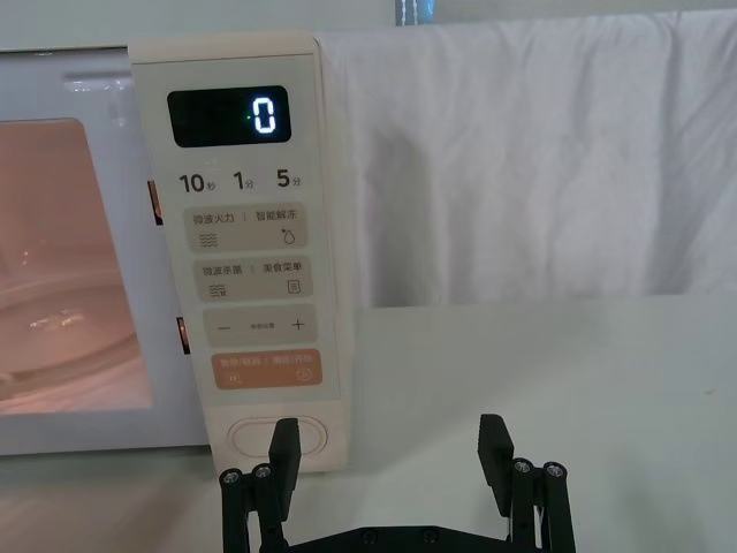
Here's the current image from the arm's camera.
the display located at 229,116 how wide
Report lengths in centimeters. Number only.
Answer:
2.4
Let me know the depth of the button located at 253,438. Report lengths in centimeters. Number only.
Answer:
26.4
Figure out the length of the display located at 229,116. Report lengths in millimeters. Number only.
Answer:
53
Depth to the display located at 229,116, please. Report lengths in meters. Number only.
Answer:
0.200
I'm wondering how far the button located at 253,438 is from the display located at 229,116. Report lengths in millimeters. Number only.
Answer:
177
